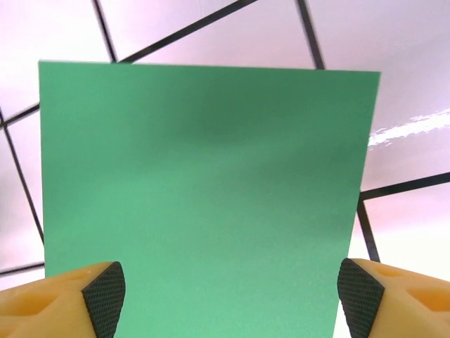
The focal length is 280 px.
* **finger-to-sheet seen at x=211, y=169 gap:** 63 mm
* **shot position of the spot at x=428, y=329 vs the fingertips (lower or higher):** lower
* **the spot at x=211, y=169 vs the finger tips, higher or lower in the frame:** higher
